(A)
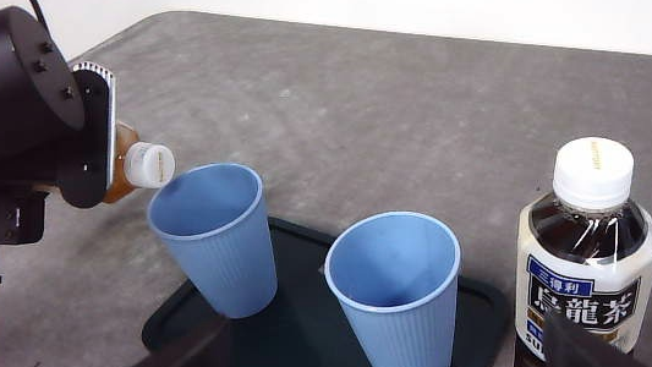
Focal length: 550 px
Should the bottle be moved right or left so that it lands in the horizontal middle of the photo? left
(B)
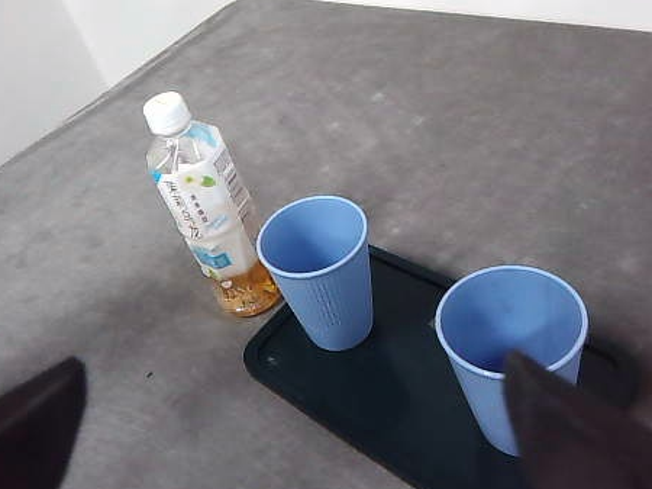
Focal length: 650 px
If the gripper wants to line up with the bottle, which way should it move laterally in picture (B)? left
